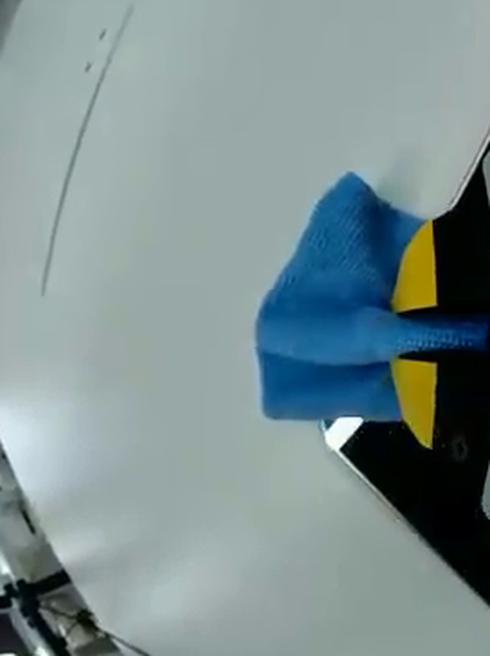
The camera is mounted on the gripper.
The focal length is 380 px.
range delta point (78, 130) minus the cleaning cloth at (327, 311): 16 centimetres
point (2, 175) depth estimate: 46 centimetres
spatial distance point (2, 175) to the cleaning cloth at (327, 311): 56 centimetres
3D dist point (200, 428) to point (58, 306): 21 centimetres
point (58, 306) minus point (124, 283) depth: 8 centimetres
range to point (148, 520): 28 centimetres
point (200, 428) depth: 22 centimetres
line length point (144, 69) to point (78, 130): 10 centimetres
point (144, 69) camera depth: 22 centimetres
